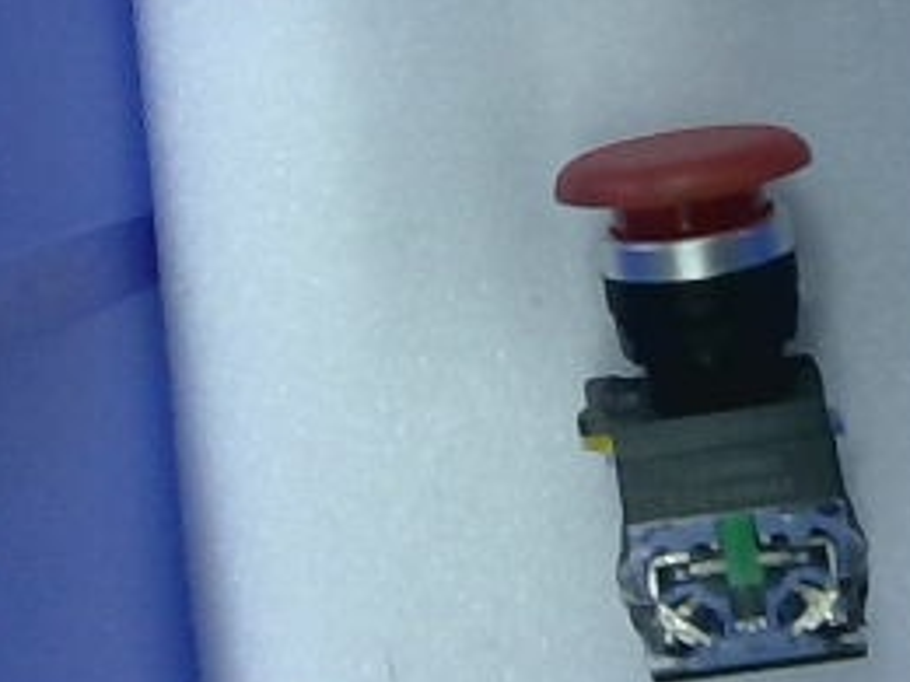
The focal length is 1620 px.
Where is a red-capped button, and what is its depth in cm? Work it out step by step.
Position in the image: (694, 180)
Edge pixels: (562, 201), (804, 166)
Span in the image = √((804 − 562)² + (201 − 166)²) = 245 px
Physical span ≈ 3.5 cm
Distance from the camera = focal length × physical span / span in the image = 1620 × 3.5 / 245 = 23.1 cm
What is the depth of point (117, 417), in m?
0.244
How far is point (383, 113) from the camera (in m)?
0.261
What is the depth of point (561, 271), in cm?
26.3
